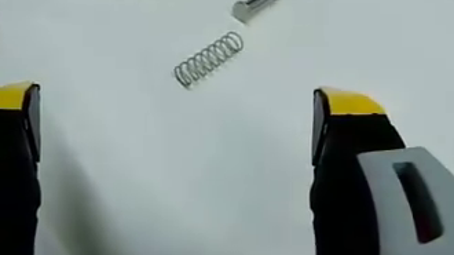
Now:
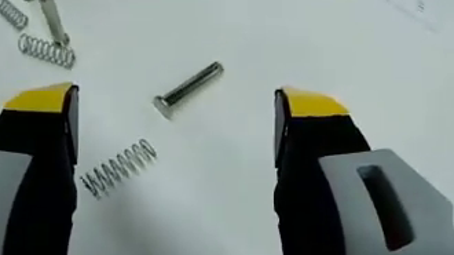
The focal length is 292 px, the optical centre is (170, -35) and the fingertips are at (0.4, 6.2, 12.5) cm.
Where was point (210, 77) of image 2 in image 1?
out of view
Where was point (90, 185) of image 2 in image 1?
[180, 77]
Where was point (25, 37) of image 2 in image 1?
out of view
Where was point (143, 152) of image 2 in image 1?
[229, 46]
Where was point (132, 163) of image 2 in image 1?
[219, 56]
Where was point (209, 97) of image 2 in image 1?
[277, 8]
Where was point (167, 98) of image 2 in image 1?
[247, 3]
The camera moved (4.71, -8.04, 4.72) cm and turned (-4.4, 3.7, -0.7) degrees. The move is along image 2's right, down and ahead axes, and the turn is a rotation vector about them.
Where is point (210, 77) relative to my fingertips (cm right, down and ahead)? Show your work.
Match in image 1: out of view, so can't triangulate
Depth ≈ 21.1 cm
Right of the camera ≈ 3.0 cm
Down from the camera ≈ 8.6 cm
Offset = (right, down, depth) − fingertips = (3.0, 8.6, 21.1) − (0.4, 6.2, 12.5) = (2.6, 2.4, 8.6) cm
Between the fingers? no
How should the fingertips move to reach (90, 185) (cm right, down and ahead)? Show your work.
Match in image 1: (180, 77)
Lens distortion: too large to triangulate
Depth ≈ 14.4 cm
Right of the camera ≈ -5.2 cm
Down from the camera ≈ 14.3 cm
Offset = (right, down, depth) − fingertips = (-5.2, 14.3, 14.4) − (0.4, 6.2, 12.5) = (-5.6, 8.1, 1.9) cm
Between the fingers? no
